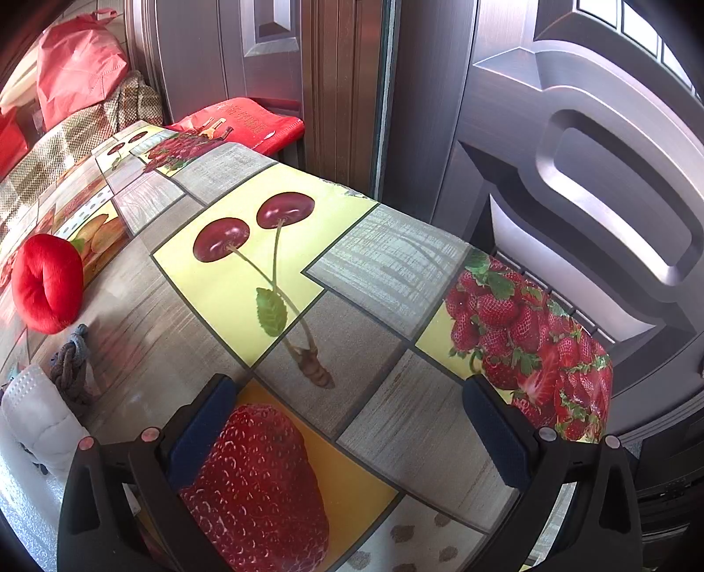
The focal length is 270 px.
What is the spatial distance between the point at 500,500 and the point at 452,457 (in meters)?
0.034

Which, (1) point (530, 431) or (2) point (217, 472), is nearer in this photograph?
(1) point (530, 431)

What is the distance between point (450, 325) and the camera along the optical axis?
0.403 feet

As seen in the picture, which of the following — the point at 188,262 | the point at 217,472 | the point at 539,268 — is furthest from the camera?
the point at 539,268

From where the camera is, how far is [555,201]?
0.265 meters

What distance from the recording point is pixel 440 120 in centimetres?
30.4

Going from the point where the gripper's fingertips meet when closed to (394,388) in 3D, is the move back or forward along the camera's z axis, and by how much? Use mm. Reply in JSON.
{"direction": "back", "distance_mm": 21}

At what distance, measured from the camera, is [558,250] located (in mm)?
307

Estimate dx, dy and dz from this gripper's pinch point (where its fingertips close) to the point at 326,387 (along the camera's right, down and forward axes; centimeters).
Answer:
(-1.0, 0.1, -2.1)

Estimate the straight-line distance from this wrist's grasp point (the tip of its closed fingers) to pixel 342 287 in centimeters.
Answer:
4.3

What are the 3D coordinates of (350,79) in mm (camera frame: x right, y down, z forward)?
(2, -238, 225)

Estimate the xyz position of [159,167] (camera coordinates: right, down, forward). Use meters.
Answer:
(-0.209, -0.144, 0.219)

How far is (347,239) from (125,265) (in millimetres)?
162

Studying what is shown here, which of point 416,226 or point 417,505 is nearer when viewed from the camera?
point 417,505

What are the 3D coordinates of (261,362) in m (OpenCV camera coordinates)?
(-0.039, 0.028, 0.114)

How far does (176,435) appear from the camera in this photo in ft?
0.203

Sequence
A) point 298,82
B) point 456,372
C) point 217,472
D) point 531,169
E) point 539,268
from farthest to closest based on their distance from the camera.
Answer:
point 298,82 > point 539,268 > point 531,169 > point 456,372 > point 217,472

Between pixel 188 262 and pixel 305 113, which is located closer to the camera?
pixel 188 262

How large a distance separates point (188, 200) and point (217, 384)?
16.2cm

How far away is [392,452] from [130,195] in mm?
310

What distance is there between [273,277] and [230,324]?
33mm

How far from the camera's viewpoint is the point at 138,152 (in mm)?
258

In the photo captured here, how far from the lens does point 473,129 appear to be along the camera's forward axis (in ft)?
0.930

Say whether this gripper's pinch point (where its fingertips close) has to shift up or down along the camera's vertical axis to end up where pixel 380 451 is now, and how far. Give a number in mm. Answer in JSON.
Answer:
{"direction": "down", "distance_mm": 23}

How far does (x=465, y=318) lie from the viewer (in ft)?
0.408

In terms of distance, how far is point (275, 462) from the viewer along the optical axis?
0.091 metres

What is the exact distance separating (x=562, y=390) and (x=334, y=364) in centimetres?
11.9
